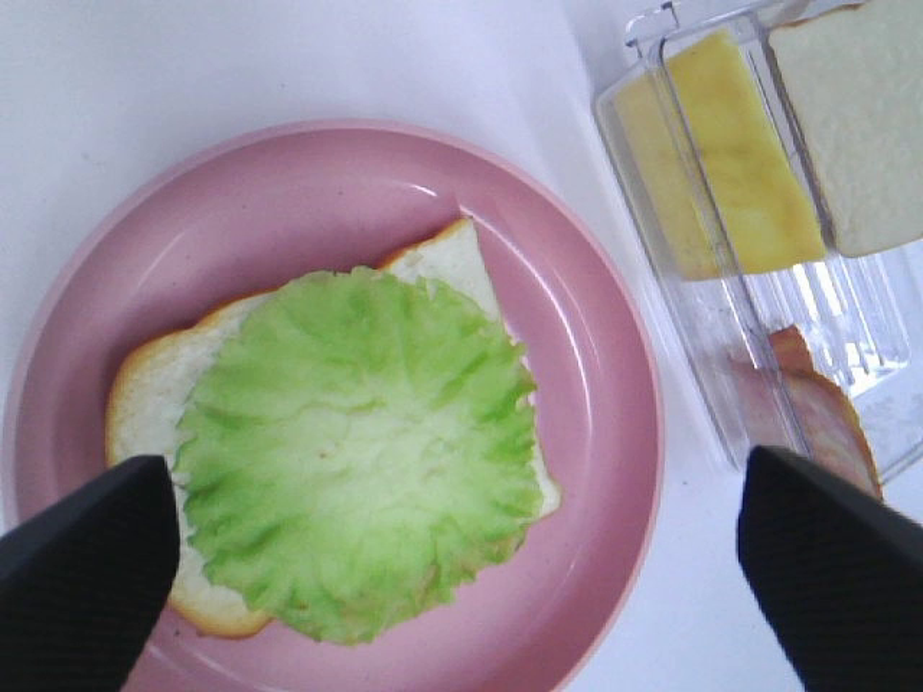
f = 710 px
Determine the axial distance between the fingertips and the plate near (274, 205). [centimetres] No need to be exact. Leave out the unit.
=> 13
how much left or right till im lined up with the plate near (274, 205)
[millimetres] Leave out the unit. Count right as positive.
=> -58
